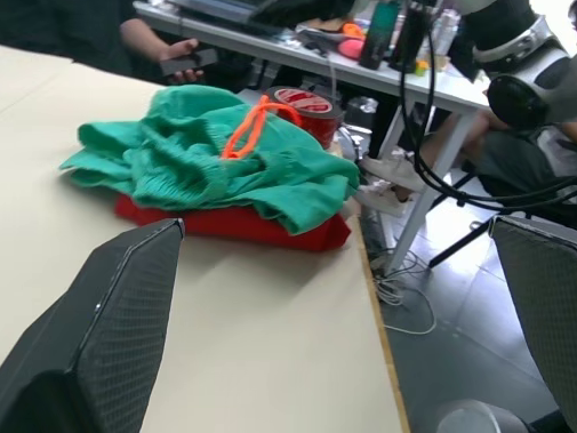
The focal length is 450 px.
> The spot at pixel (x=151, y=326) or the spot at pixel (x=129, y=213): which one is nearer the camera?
The spot at pixel (x=151, y=326)
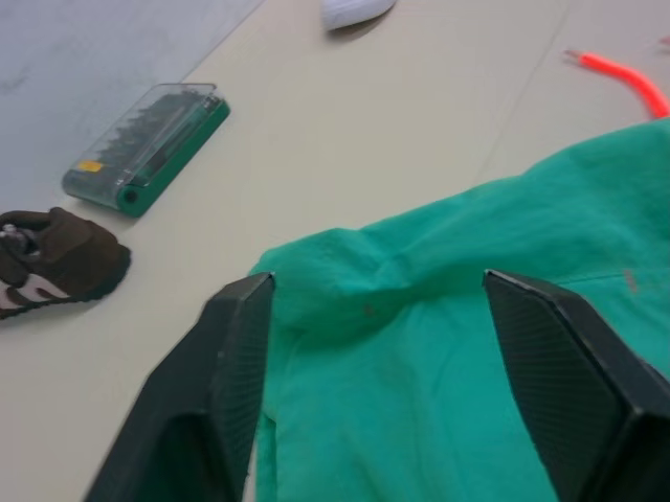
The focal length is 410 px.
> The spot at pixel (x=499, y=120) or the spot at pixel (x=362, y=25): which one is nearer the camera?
The spot at pixel (x=499, y=120)
